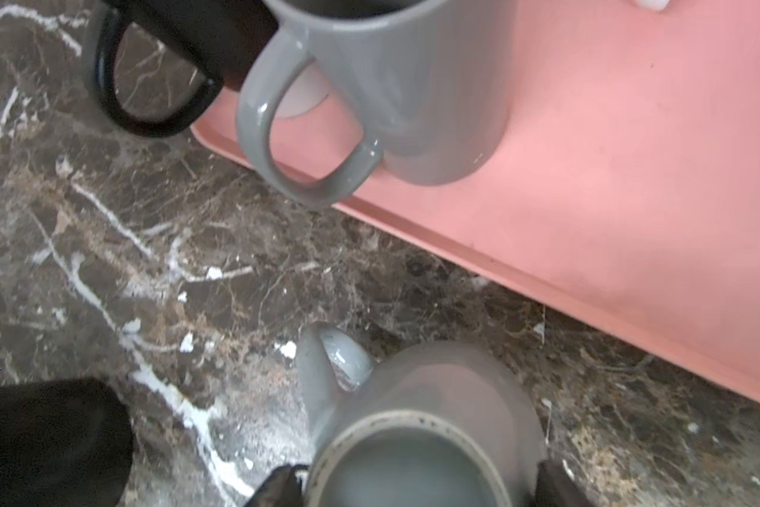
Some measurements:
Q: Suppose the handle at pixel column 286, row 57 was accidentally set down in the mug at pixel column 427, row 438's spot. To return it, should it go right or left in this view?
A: left
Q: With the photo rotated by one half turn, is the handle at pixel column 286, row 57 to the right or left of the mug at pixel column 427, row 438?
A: right
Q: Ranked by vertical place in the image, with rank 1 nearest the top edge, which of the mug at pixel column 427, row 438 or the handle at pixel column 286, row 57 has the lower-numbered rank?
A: the handle
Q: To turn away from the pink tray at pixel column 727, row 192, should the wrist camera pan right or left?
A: left
